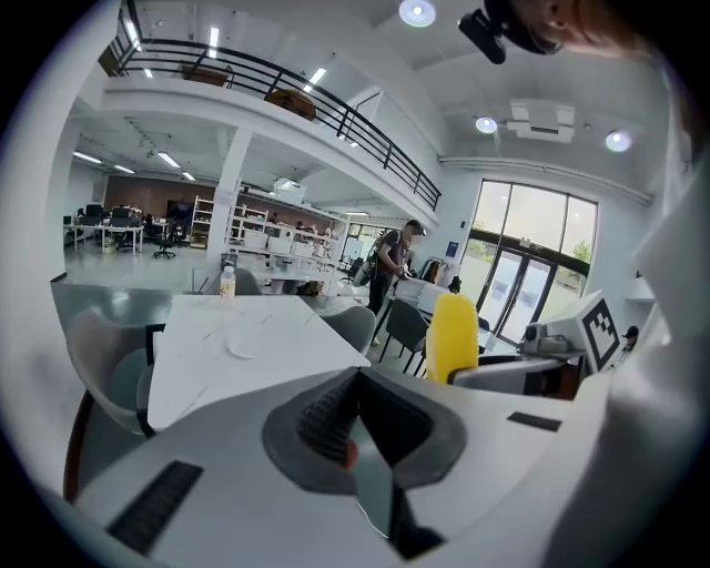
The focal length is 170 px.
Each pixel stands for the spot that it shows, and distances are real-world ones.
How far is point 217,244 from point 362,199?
3812 mm

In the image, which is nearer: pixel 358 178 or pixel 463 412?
pixel 463 412

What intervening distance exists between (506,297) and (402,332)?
162.22 inches

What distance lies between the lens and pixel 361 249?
19.471 ft

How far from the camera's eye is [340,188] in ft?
12.555

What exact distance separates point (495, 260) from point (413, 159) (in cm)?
349.4

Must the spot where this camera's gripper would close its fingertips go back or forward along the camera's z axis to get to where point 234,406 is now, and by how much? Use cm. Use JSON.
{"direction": "back", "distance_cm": 5.8}

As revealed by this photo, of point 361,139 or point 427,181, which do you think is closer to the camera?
point 361,139

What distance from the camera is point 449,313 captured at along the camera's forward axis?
0.139 meters

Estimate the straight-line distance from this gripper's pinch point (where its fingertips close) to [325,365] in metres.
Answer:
0.513

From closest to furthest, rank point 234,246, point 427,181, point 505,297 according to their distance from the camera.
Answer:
point 234,246 < point 505,297 < point 427,181

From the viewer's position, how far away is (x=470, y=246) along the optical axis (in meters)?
4.271

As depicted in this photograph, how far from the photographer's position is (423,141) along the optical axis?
11.951ft

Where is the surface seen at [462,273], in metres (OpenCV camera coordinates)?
(3.119, -0.310, 4.414)

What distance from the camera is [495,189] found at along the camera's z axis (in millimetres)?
3702

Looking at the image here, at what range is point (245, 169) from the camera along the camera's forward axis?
10.690 ft

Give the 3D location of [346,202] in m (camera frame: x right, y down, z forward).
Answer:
(-0.266, -2.518, 4.851)

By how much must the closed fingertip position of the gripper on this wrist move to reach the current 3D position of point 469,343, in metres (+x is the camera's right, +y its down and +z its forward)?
(0.091, -0.002, 0.014)

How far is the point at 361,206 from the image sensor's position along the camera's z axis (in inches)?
186.74

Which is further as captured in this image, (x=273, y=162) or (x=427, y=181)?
(x=427, y=181)

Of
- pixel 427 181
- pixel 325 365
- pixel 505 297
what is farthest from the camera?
pixel 427 181

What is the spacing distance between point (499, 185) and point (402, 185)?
3.301 metres

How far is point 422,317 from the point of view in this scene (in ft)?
4.259

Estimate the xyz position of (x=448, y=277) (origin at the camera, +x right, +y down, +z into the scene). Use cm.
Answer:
(259.8, -17.1, 430.7)

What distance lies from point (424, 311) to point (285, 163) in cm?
393.8

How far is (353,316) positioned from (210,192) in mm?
7498

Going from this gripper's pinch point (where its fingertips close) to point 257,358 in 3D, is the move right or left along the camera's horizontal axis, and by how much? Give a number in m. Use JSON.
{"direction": "left", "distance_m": 0.323}
